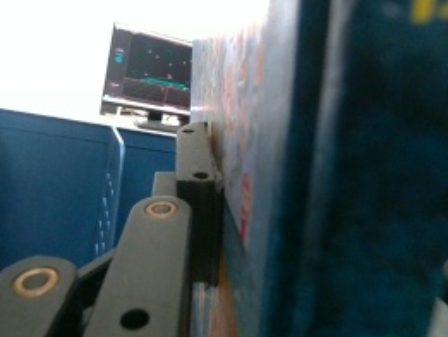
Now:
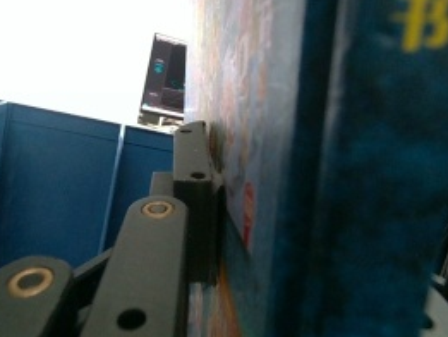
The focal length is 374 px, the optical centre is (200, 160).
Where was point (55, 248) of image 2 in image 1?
[48, 252]
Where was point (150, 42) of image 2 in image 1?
[110, 31]
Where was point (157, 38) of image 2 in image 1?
[116, 27]
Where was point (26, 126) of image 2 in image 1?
[14, 132]
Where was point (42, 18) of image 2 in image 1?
out of view
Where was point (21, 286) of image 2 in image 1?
on the gripper
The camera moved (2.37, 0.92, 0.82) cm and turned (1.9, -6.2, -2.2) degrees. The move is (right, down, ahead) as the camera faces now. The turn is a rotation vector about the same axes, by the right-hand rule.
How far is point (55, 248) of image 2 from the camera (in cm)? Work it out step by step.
Same point in image 1: (48, 252)
Lens distortion: small
Without the rotation = (48, 252) rotated by (-1.9, 6.2, 2.2) degrees = (89, 257)
Disparity in x = 89 − 55 = 34 px
Pixels from centre = 89 − 200 = -111 px
Depth = (focal length × move right − pixels from centre × move ahead) ÷ disparity = (374 × 2.37 − (-111) × 0.82) ÷ 34 = (886.38 − (-91.02)) ÷ 34 = 977.4 ÷ 34 = 28.7 cm
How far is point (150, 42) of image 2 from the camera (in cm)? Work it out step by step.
Same point in image 1: (110, 31)
Lens distortion: small
Without the rotation = (110, 31) rotated by (-1.9, 6.2, 2.2) degrees = (157, 45)
Disparity in x = 157 − 150 = 7 px, too small to triangulate
Depth ≈ 154.5 cm
